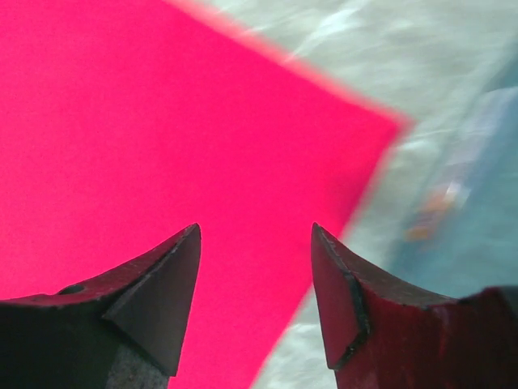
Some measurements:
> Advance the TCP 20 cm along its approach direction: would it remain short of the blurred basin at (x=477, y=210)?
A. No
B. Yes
A. No
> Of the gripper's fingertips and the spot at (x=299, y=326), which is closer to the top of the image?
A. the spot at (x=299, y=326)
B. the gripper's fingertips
B. the gripper's fingertips
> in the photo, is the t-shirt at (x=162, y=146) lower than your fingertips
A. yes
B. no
B. no
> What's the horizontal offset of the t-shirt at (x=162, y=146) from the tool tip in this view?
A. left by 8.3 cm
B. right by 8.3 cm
A. left by 8.3 cm
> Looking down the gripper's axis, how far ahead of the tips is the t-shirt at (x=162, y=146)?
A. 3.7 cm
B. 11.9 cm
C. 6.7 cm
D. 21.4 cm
B. 11.9 cm
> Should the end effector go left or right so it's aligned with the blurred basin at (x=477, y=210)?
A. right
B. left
A. right
